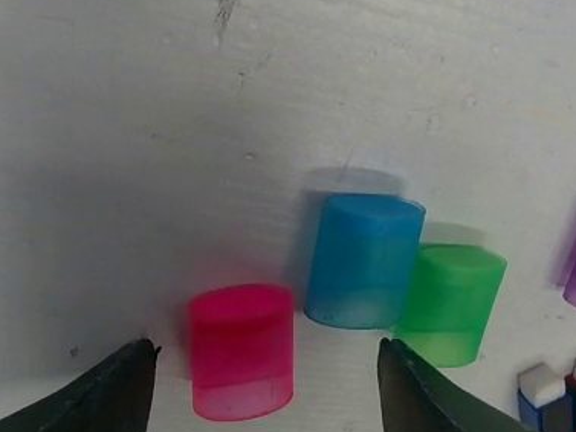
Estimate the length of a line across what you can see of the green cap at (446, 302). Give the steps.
Physical span ≈ 2.3 cm
Endpoints: (409, 291), (488, 316)
Span in pixels = √((488 - 409)² + (316 - 291)²) = 83 px
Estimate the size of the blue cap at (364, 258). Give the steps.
Physical span ≈ 3.3 cm
Endpoints: (351, 326), (376, 196)
Span in pixels = √((376 - 351)² + (326 - 196)²) = 132 px
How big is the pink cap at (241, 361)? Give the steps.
Physical span ≈ 3.5 cm
Endpoints: (241, 286), (241, 419)
Span in pixels = 419 - 286 = 133 px
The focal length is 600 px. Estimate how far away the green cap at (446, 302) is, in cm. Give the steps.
Depth = focal length · physical span / span in pixels = 600 · 2.3 / 83 = 16.6 cm
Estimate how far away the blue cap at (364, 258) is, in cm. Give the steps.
Depth = focal length · physical span / span in pixels = 600 · 3.3 / 132 = 15.0 cm
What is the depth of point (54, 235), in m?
0.131
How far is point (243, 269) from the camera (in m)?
0.148
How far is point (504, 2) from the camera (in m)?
0.136
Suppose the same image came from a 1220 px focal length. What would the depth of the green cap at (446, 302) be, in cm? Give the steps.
Depth = focal length · physical span / span in pixels = 1220 · 2.3 / 83 = 33.8 cm
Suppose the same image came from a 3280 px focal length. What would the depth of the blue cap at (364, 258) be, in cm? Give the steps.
Depth = focal length · physical span / span in pixels = 3280 · 3.3 / 132 = 82.0 cm
